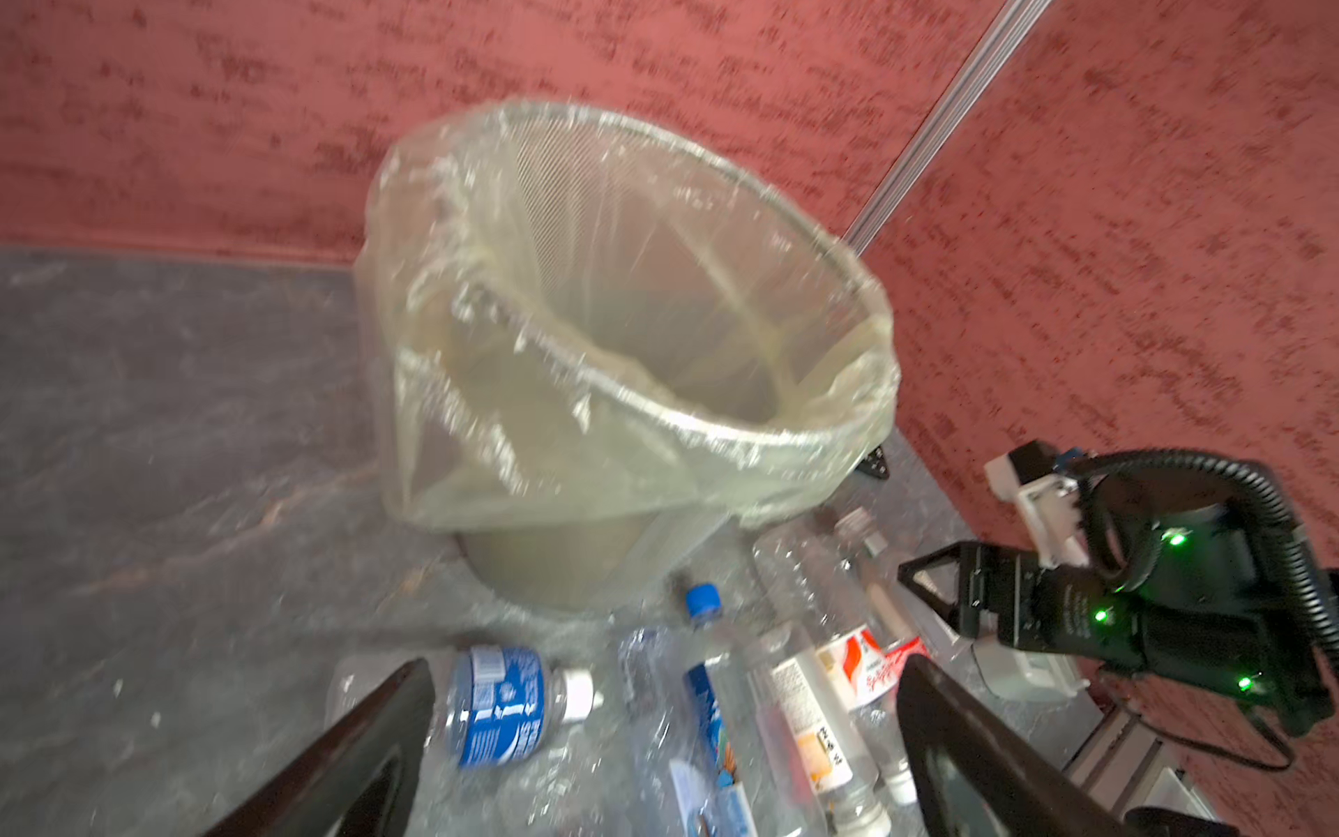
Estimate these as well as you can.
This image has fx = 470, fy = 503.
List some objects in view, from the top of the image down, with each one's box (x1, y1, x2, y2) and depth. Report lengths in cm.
trash bin with liner: [356, 102, 900, 610]; 39.2 cm
clear plastic bottle: [754, 518, 923, 806]; 52.0 cm
clear plastic bottle: [683, 585, 826, 837]; 37.5 cm
clear plastic bottle: [761, 622, 892, 837]; 35.6 cm
clear plastic bottle: [619, 628, 717, 837]; 34.9 cm
clear plastic bottle: [326, 646, 603, 776]; 28.9 cm

